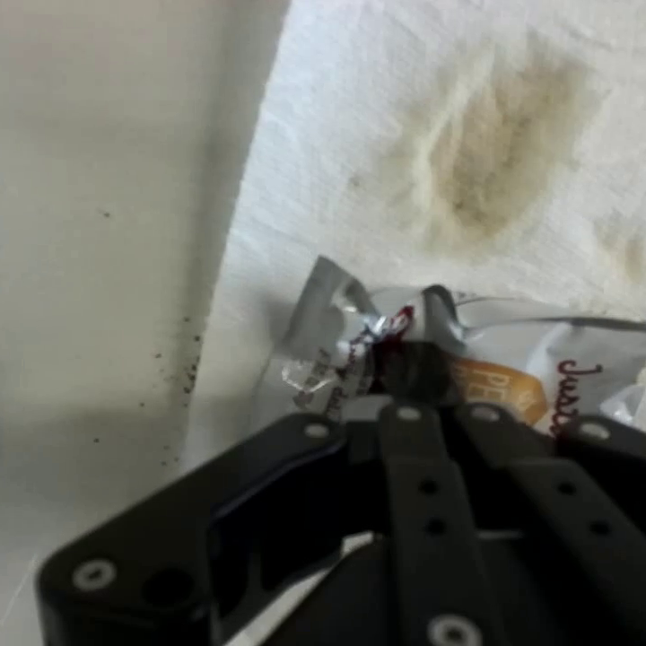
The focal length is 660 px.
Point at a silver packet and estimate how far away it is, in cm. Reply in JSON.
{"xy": [439, 346], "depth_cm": 16.7}
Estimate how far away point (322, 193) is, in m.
0.157
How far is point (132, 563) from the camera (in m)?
0.089
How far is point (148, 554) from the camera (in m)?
0.090
